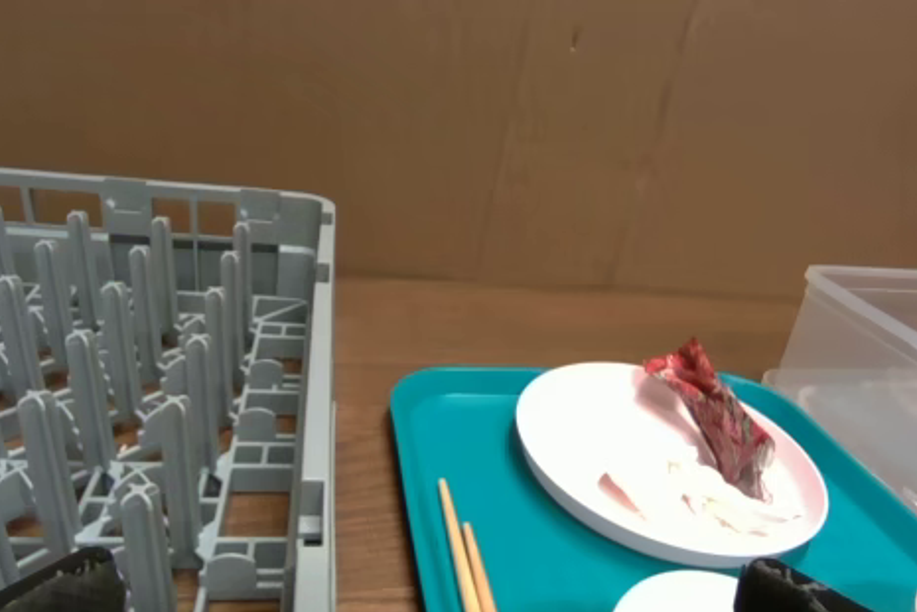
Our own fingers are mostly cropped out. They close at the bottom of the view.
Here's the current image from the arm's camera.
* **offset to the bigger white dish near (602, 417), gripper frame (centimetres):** 12 to the right; 16 down; 30 forward
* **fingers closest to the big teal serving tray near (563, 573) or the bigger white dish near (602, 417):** big teal serving tray
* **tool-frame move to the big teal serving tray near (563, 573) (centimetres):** 7 to the right; 17 down; 17 forward
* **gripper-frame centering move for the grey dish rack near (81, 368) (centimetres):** 16 to the left; 6 down
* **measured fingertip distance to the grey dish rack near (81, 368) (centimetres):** 26
